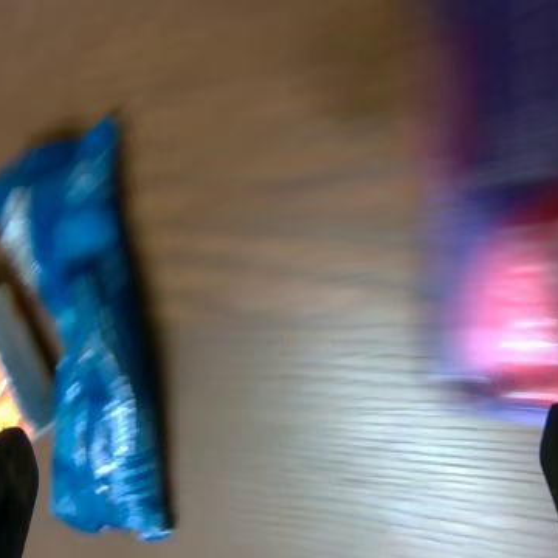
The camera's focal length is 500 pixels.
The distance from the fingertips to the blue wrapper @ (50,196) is 138 millimetres.
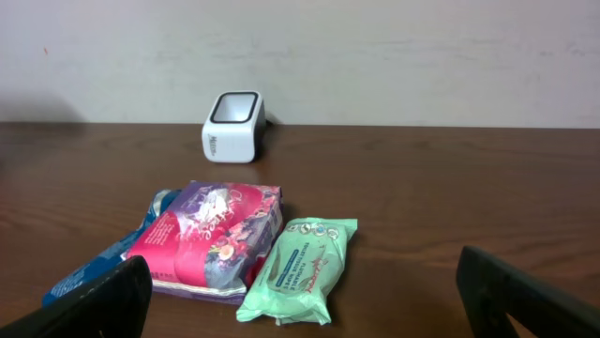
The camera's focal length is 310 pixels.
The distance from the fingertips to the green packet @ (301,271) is 180 millimetres.
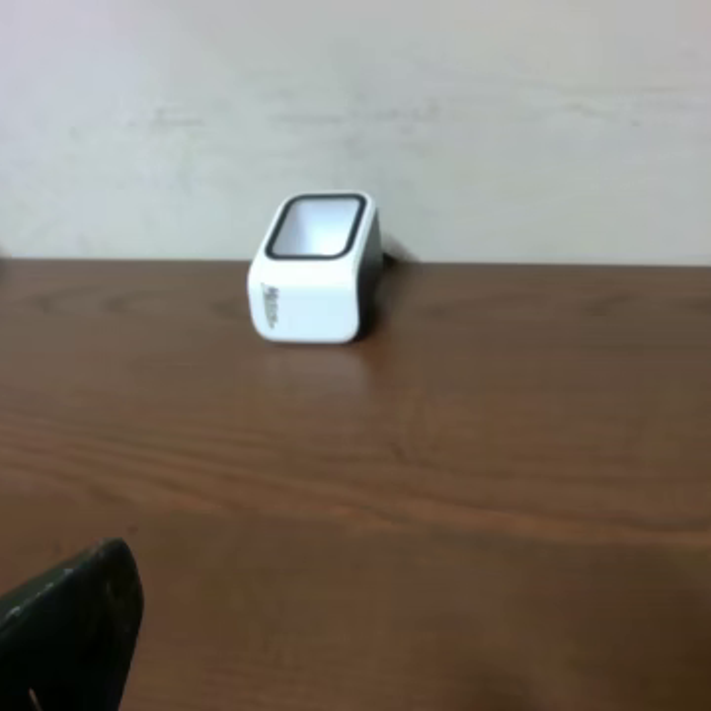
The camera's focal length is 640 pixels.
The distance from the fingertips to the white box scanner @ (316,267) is 401 millimetres.
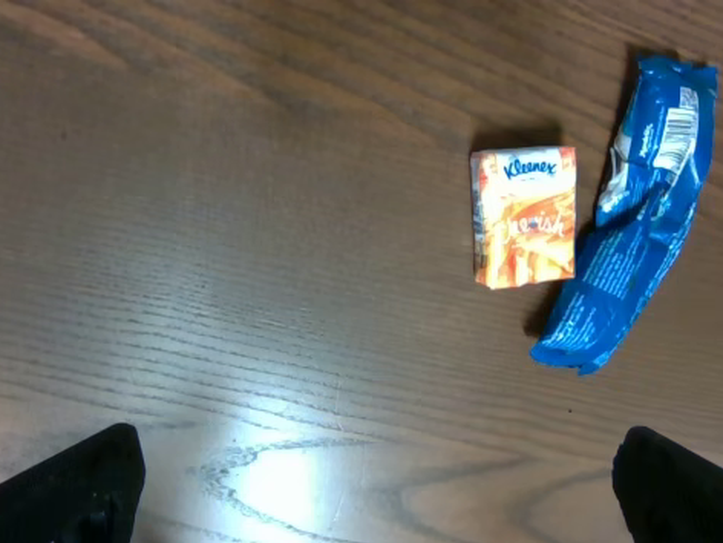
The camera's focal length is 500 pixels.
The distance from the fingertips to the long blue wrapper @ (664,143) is 256 millimetres.
